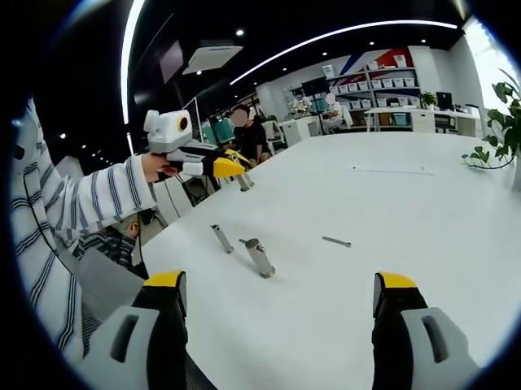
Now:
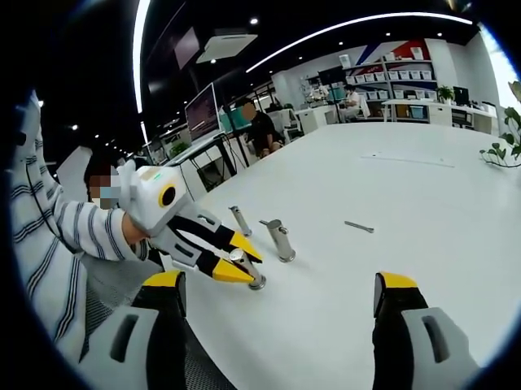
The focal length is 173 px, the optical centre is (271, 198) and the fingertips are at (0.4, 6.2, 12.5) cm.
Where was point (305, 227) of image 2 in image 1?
[284, 243]
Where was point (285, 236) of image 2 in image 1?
[263, 253]
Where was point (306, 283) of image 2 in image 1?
[286, 298]
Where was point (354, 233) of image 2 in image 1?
[332, 248]
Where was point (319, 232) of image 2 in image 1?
[298, 248]
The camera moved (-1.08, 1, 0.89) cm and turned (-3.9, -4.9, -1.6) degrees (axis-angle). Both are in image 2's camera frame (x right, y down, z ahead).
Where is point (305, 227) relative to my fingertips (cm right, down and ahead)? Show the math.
Same point in image 1: (284, 243)
Lens distortion: small
Corrected for the turn = (284, 243) rotated by (3.9, 4.9, 1.6) degrees = (298, 232)
Parallax in x = 298 − 305 = -7 px, too small to triangulate
Estimated depth ≈ 28.7 cm
Right of the camera ≈ 5.8 cm
Down from the camera ≈ 4.9 cm
From the fingertips = (right, down, depth) − fingertips = (5.8, 4.9, 28.7) − (0.4, 6.2, 12.5) = (5.4, -1.3, 16.2) cm
If I closed now, would that point be between the fingertips? no
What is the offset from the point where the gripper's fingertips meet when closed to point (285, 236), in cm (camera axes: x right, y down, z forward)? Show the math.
Same point in image 1: (263, 253)
Lens distortion: small
Corrected for the turn = (263, 253) rotated by (3.9, 4.9, 1.6) degrees = (276, 240)
Parallax in x = 276 − 285 = -9 px, too small to triangulate
Estimated depth ≈ 21.7 cm
Right of the camera = (x − centre x) × depth / focal length = (285 − 271) × 21.7 / 173 = 1.8 cm
Down from the camera = (y − centre y) × depth / focal length = (236 − 198) × 21.7 / 173 = 4.8 cm
From the fingertips = (right, down, depth) − fingertips = (1.8, 4.8, 21.7) − (0.4, 6.2, 12.5) = (1.4, -1.4, 9.2) cm
If I closed now, would that point be between the fingertips? no
